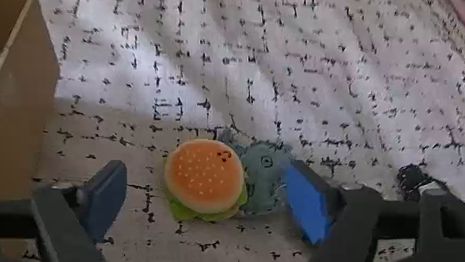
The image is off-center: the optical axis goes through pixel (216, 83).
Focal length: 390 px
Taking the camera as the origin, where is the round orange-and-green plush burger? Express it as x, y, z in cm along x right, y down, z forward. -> (-0.3, 6.4, 25.0)
